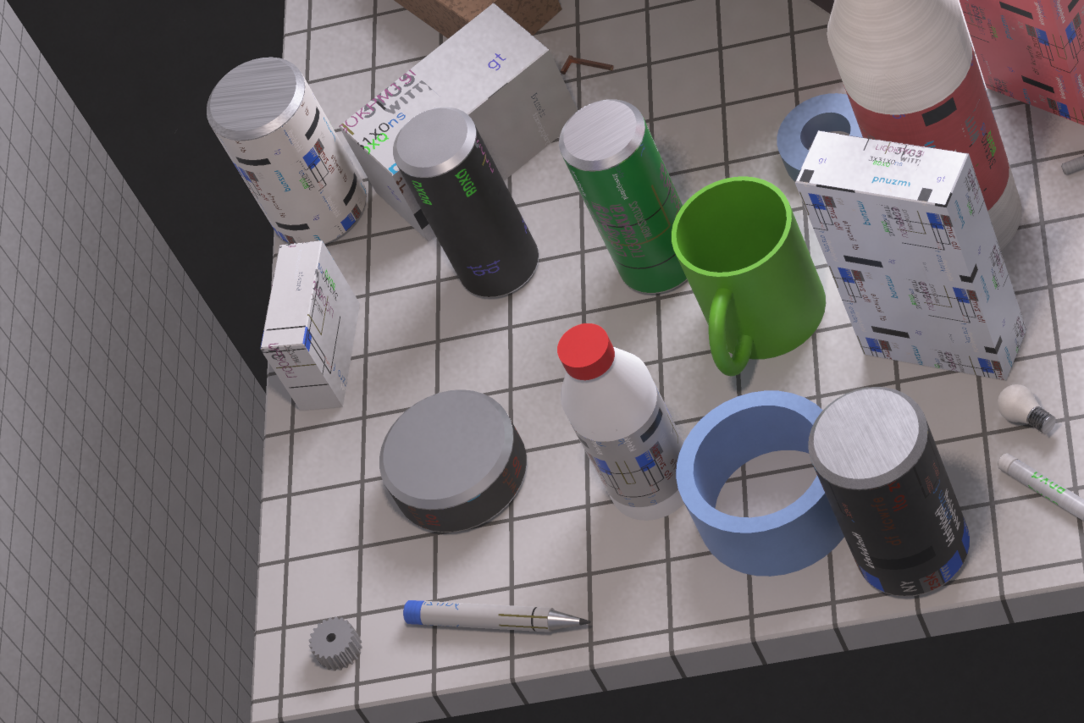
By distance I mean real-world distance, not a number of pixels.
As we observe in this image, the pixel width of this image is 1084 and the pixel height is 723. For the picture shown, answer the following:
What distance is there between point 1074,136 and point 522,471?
39.3cm

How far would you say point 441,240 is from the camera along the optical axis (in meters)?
2.04

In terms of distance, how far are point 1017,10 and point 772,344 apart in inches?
9.63

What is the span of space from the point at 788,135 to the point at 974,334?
224mm

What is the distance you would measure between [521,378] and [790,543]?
0.24 m

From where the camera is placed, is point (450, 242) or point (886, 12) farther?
point (450, 242)

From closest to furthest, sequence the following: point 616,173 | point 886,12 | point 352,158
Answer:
point 886,12 → point 616,173 → point 352,158

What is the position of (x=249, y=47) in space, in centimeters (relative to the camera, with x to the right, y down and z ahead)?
(-32.1, -34.5, 363.5)

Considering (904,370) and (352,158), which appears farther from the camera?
(352,158)

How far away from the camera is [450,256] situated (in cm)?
205.7

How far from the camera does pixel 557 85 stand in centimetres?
211.4

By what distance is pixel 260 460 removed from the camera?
3146 mm

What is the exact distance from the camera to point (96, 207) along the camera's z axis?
9.358ft

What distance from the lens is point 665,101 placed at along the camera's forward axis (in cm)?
213.2

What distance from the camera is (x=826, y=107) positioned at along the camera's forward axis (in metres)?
2.06

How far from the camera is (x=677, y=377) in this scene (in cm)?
200.3

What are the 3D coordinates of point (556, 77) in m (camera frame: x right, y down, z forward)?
(0.009, -0.181, 2.109)

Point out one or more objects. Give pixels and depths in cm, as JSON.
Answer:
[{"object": "box", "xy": [310, 325], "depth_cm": 202.8}, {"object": "bulb", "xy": [1024, 408], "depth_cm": 189.2}]
